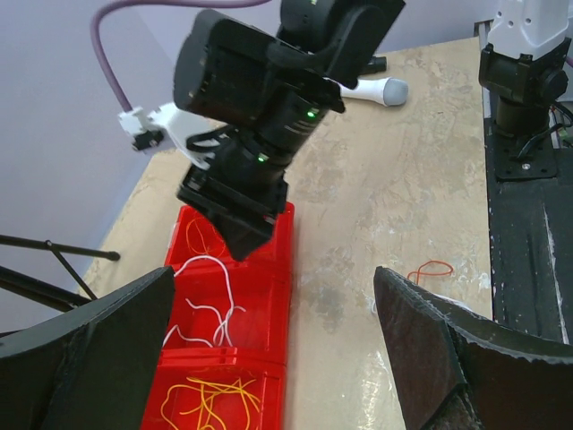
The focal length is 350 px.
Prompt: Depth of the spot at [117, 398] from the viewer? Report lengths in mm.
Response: That's 98 mm.

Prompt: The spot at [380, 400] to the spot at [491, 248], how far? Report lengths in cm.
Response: They're about 23.1 cm apart.

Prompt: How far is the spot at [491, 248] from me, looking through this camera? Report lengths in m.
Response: About 0.436 m from the camera.

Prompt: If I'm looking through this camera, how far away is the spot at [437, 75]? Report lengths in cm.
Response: Close to 64.4 cm.

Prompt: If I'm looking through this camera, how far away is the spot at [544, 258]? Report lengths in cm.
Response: Depth: 40.4 cm.

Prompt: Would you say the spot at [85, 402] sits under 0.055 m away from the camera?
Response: No

